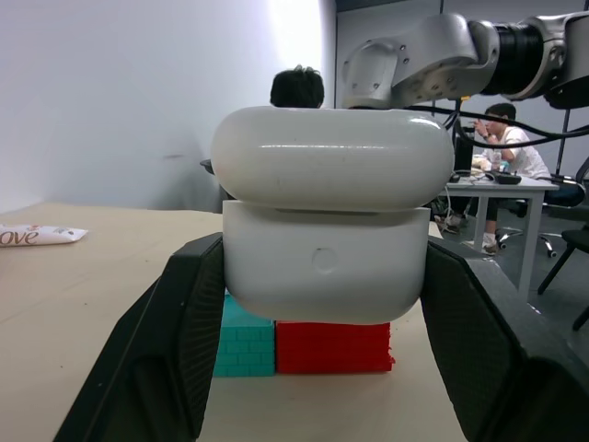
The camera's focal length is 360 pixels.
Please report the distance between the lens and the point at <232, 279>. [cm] around 8.9 centimetres
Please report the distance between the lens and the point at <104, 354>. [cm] around 6.2 centimetres
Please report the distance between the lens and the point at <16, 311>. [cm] around 32.7 centimetres
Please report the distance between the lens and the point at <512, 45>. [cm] around 29.7 centimetres
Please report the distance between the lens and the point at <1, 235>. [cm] around 51.8 centimetres
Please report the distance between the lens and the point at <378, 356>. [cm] around 22.7 centimetres
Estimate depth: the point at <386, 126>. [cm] around 7.7 centimetres
